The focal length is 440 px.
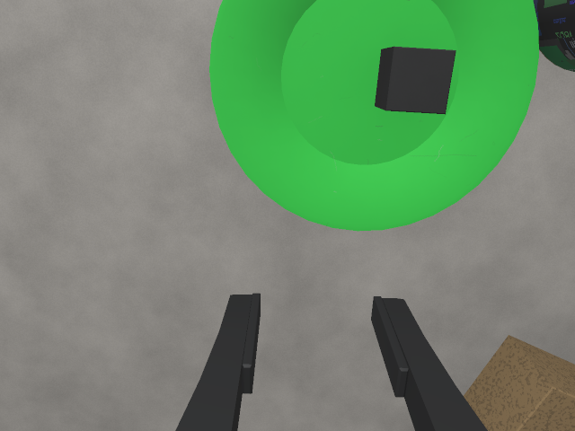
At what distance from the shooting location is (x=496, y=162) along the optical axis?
25.0 cm

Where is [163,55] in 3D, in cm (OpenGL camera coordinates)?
(-6.9, 9.0, -24.4)

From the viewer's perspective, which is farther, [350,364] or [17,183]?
[350,364]

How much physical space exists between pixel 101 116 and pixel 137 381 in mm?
187

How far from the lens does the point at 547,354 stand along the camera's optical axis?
303mm

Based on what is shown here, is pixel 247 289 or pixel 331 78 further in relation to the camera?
pixel 247 289

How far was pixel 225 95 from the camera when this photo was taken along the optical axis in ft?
0.781

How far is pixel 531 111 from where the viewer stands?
10.04 inches

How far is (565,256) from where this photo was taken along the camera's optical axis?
0.284 meters

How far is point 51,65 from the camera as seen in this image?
245 millimetres

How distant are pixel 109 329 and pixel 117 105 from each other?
151 millimetres

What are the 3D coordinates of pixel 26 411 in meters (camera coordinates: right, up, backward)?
(-0.192, -0.145, -0.321)

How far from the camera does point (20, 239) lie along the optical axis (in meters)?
0.278

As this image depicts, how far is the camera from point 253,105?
0.242m

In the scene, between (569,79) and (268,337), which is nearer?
(569,79)

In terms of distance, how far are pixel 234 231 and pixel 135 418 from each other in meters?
0.168

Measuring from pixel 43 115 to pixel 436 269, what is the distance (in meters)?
0.260
